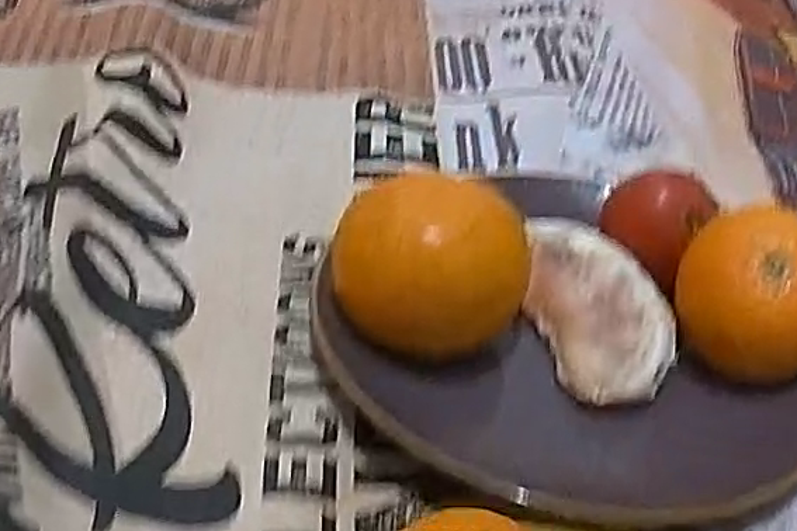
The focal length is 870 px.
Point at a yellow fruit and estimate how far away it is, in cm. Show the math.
Pixel: (428, 256)
Edge pixels: (331, 266), (529, 266)
Size in the image = 529 - 331 = 198 px
True size: about 6.5 cm
Distance from the camera = focal length * true size / size in the image = 870 * 6.5 / 198 = 28.6 cm
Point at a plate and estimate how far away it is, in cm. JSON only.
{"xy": [709, 453], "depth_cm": 27.8}
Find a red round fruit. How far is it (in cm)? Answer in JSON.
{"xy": [654, 211], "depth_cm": 32.4}
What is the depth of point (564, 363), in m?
0.298
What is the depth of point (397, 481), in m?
0.266
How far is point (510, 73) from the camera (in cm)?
46.4
